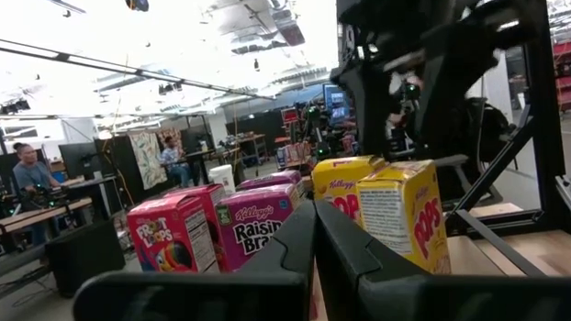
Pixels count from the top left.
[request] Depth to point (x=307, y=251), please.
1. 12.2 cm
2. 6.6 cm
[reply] 2
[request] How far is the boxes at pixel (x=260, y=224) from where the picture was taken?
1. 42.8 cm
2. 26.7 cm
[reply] 2
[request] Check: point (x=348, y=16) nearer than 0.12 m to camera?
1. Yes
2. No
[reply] 2
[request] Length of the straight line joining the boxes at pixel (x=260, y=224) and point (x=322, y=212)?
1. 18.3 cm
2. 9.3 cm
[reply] 1
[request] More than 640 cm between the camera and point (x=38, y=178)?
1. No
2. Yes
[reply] 1
